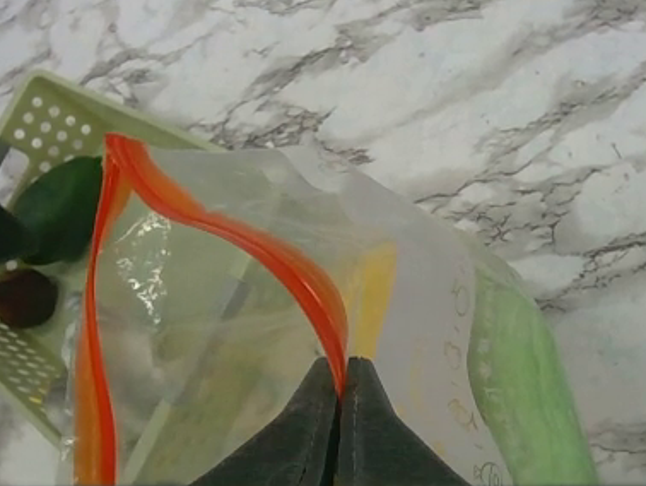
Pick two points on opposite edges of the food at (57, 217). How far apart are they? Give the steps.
Physical size ≈ 7.6 cm
Endpoints: (57, 166), (57, 260)
Apparent size = 260 - 166 = 94 px
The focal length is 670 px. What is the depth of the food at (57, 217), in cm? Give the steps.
Depth = focal length * physical size / apparent size = 670 * 7.6 / 94 = 54.2 cm
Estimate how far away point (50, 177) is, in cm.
53.6
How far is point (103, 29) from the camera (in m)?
0.641
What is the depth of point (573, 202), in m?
0.389
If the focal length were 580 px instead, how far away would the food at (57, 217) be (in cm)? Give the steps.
Depth = focal length * physical size / apparent size = 580 * 7.6 / 94 = 46.9 cm
